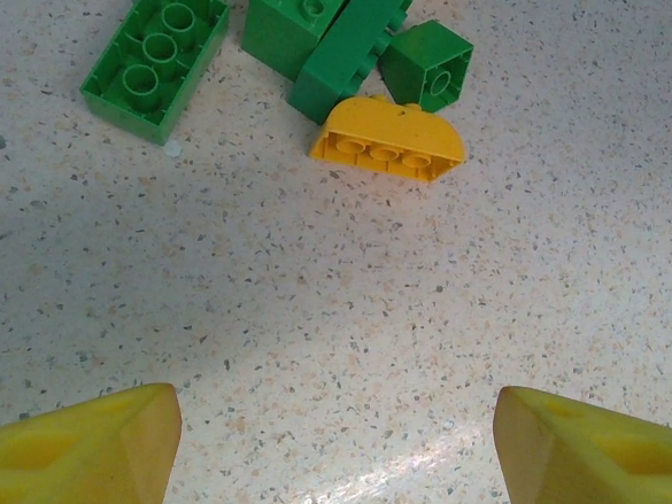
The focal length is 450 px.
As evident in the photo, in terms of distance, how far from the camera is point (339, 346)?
0.198 m

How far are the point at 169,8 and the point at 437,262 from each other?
161mm

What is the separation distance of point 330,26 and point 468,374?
0.169 meters

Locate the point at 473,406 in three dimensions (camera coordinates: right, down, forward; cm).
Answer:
(6.5, 7.3, 21.2)

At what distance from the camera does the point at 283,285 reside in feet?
0.639

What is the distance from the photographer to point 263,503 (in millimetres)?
178

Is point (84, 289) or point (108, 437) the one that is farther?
point (84, 289)

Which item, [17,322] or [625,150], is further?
[625,150]

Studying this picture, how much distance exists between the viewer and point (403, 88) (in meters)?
0.215

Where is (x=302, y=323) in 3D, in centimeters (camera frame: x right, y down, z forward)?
(-1.4, 3.1, 19.5)

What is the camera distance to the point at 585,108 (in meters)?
0.265

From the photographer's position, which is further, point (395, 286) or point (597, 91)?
point (597, 91)

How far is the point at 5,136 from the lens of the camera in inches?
6.75

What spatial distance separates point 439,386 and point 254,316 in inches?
3.62

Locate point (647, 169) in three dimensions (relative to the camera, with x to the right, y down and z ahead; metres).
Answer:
(0.190, -0.050, 0.272)

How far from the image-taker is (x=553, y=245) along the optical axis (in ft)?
0.792

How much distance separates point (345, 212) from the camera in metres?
0.209

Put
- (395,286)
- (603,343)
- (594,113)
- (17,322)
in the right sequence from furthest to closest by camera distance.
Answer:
(594,113) > (603,343) > (395,286) > (17,322)

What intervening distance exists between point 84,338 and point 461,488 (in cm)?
17.4

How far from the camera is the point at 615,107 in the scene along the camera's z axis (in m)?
0.272

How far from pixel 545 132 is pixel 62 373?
263 millimetres

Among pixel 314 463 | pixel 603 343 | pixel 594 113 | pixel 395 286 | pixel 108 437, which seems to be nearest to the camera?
pixel 108 437

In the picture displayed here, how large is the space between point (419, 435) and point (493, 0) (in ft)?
0.793
